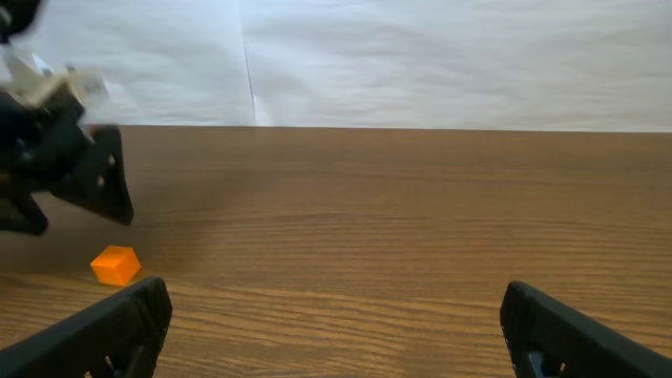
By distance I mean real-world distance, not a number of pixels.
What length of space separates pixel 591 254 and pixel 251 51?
550 mm

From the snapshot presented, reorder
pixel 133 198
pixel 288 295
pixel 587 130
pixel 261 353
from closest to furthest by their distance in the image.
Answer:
pixel 261 353
pixel 288 295
pixel 133 198
pixel 587 130

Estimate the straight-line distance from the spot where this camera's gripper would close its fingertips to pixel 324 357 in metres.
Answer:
0.189

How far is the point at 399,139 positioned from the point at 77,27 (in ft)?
1.922

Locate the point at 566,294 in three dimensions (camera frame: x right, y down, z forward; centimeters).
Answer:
(20.5, 9.1, 30.3)

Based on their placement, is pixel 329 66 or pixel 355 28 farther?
pixel 329 66

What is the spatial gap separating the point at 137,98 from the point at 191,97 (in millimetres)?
111

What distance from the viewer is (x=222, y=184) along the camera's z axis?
47.6 centimetres

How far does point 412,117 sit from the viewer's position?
0.605m

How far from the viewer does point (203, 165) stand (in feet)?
1.711

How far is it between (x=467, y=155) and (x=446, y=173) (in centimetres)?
6.9

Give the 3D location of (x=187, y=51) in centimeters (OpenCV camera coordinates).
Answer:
(-25.6, -24.3, 58.6)

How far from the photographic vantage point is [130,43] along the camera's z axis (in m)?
0.590

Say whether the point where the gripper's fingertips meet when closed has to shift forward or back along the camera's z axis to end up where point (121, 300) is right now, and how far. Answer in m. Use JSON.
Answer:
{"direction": "back", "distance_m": 0.021}

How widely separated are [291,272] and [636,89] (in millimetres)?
610

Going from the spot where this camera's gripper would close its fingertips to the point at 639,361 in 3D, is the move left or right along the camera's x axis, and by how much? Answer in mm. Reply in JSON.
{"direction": "right", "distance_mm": 52}

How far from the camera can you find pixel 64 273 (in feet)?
1.116

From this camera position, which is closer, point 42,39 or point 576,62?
point 576,62

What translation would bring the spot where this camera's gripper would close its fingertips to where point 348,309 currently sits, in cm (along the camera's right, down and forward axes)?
(1.0, 7.2, 19.8)

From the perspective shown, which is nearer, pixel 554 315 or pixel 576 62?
pixel 554 315

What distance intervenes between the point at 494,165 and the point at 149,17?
0.598 m

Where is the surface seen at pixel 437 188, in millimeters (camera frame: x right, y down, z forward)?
(133, -6, 452)

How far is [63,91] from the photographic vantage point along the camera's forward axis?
25.7cm

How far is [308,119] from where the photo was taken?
0.627m

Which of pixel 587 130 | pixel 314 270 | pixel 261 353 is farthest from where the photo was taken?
pixel 587 130

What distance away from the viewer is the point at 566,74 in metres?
0.537

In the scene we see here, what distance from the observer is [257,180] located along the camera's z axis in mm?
482
